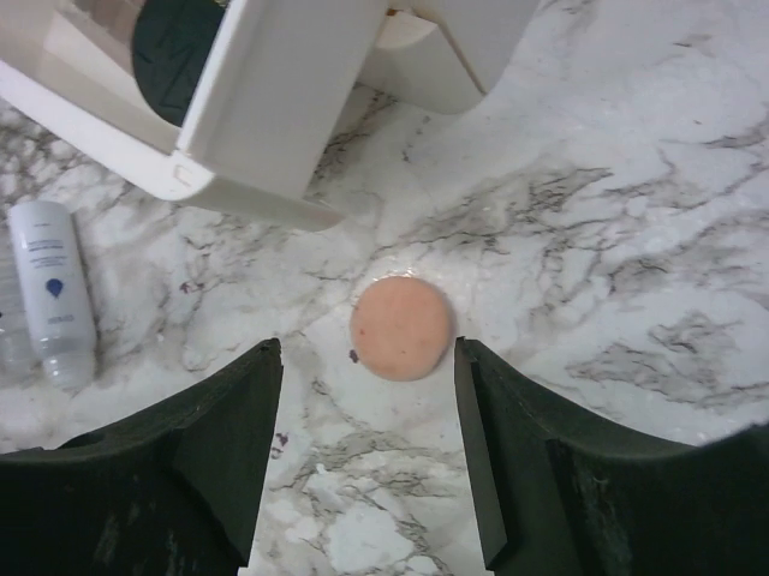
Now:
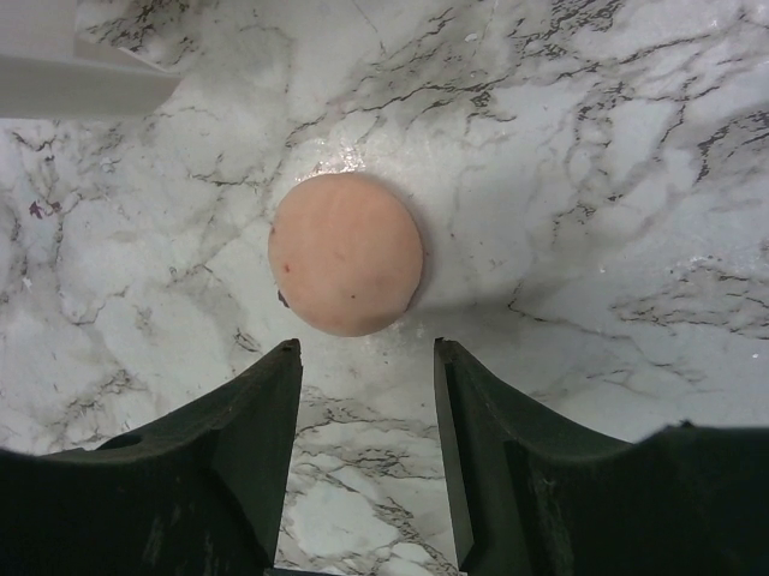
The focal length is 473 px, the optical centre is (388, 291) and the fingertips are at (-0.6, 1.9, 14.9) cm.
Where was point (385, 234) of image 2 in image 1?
[428, 314]
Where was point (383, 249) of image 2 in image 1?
[426, 323]
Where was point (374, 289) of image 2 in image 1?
[417, 348]
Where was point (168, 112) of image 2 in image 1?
[297, 233]
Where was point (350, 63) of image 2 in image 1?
[416, 215]
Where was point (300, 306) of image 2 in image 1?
[367, 358]
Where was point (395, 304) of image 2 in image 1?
[430, 359]
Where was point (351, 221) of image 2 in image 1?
[408, 304]
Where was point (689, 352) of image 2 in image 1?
[613, 399]
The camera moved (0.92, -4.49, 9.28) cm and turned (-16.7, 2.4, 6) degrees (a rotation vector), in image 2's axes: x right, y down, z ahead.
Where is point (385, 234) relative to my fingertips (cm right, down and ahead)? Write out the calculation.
Match in image 1: (428, 314)
Lens distortion: small
With the camera's turn undone = (428, 314) rotated by (16.7, -2.4, -6) degrees = (404, 171)
Shift in y = 171 - 234 = -63 px
Pixels from centre = 171 - 291 = -120 px
Depth = (focal length · move down - pixels from centre · move ahead) / shift = (473 · (-4.49) - (-120) · 9.28) / (-63) = (-2123.77 - (-1113.6)) / (-63) = -1010.17 / (-63) = 16.0 cm
Right of the camera = (x - centre x) · depth / focal length = (385 - 388) · 16.0 / 473 = -0.1 cm
Down from the camera = (y - centre y) · depth / focal length = (234 - 291) · 16.0 / 473 = -1.9 cm
Offset = (right, down, depth) - fingertips = (-0.1, -1.9, 16.0) - (-0.6, 1.9, 14.9) = (0.5, -3.8, 1.1) cm
Between the fingers? no
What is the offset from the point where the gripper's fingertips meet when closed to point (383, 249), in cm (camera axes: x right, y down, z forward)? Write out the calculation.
Match in image 1: (426, 323)
Lens distortion: small
With the camera's turn undone = (426, 323) rotated by (16.7, -2.4, -6) degrees = (403, 180)
Shift in y = 180 - 249 = -69 px
Pixels from centre = 180 - 291 = -111 px
Depth = (focal length · move down - pixels from centre · move ahead) / shift = (473 · (-4.49) - (-111) · 9.28) / (-69) = (-2123.77 - (-1030.08)) / (-69) = -1093.69 / (-69) = 15.9 cm
Right of the camera = (x - centre x) · depth / focal length = (383 - 388) · 15.9 / 473 = -0.2 cm
Down from the camera = (y - centre y) · depth / focal length = (249 - 291) · 15.9 / 473 = -1.4 cm
Offset = (right, down, depth) - fingertips = (-0.2, -1.4, 15.9) - (-0.6, 1.9, 14.9) = (0.4, -3.3, 1.0) cm
Between the fingers? no
